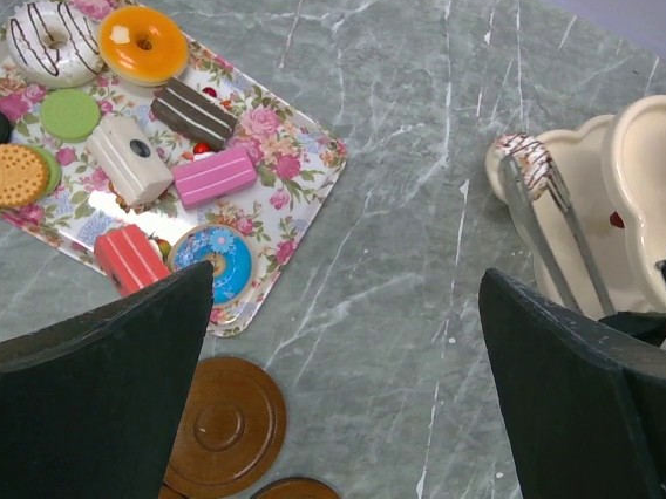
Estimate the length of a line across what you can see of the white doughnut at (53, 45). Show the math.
Real span ≈ 6.9 cm
Edge pixels: (41, 0), (64, 86)
Span in the image = sqrt((64 - 41)^2 + (86 - 0)^2) = 89 px
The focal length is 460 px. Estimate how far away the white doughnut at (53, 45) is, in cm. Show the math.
Distance from the camera = focal length * real span / span in the image = 460 * 6.9 / 89 = 35.7 cm
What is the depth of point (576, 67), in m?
0.591
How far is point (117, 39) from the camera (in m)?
0.371
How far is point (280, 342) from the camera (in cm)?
41.1
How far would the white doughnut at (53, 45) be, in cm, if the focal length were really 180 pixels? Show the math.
Distance from the camera = focal length * real span / span in the image = 180 * 6.9 / 89 = 14.0 cm
